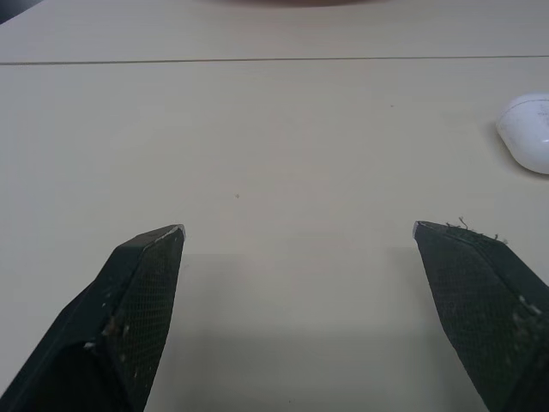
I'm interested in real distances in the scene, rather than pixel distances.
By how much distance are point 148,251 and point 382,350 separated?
0.066m

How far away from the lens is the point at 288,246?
0.120 m

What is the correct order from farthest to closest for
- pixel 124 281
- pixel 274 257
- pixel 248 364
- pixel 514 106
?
pixel 514 106 → pixel 274 257 → pixel 248 364 → pixel 124 281

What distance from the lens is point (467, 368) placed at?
7.4cm

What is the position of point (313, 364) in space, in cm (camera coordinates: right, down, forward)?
(1.1, 4.3, 9.1)

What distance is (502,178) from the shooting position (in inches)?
5.54

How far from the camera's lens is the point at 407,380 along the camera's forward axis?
0.083 metres

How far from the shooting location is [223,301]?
0.339 feet

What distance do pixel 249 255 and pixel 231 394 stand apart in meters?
0.046

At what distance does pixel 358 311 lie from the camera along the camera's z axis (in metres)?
0.100

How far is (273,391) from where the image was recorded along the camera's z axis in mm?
85

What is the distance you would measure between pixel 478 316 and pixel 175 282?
0.235 ft

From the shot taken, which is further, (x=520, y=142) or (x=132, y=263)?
(x=520, y=142)

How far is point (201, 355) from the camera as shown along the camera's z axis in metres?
0.088

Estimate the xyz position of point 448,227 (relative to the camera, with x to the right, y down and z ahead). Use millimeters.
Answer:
(47, 6, 89)

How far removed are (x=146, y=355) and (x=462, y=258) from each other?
73mm

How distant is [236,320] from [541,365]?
0.235 ft

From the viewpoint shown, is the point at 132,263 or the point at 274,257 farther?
the point at 274,257

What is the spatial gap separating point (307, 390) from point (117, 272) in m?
0.056

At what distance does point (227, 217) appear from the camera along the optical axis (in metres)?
0.130

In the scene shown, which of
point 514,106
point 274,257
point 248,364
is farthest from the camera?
point 514,106

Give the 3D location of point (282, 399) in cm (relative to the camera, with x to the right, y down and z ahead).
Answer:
(0.2, 4.8, 8.3)
